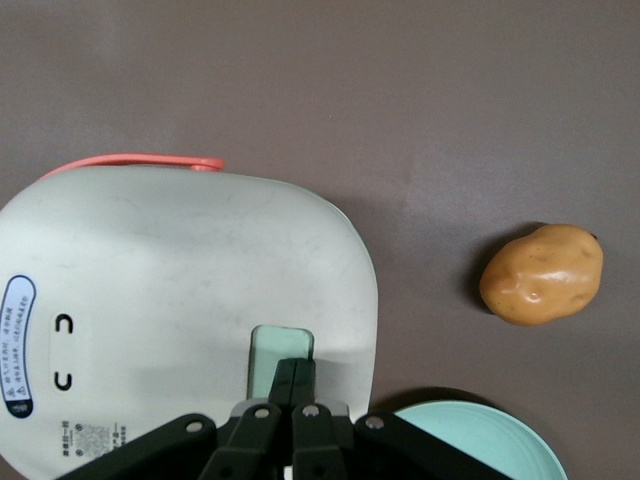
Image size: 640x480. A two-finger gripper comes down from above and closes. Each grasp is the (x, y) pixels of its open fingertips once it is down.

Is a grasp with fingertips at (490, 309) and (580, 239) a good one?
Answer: No

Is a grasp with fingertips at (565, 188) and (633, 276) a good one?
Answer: No

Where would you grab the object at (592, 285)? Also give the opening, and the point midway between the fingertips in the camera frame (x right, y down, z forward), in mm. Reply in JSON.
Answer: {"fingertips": [[515, 224], [558, 322]], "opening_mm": 86, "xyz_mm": [168, 26, 302]}

